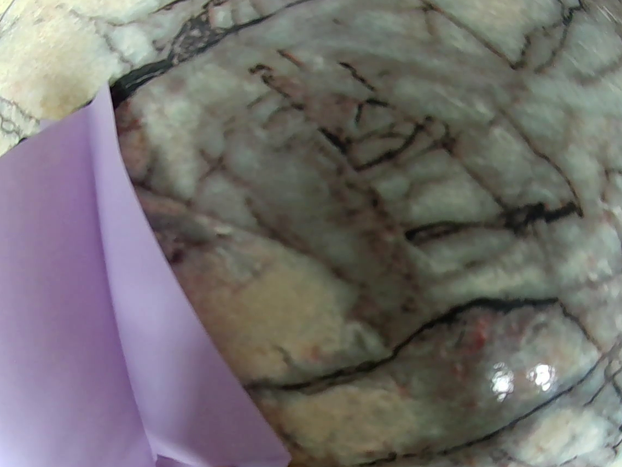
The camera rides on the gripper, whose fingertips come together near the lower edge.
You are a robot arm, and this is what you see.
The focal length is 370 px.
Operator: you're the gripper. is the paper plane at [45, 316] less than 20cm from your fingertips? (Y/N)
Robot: Y.
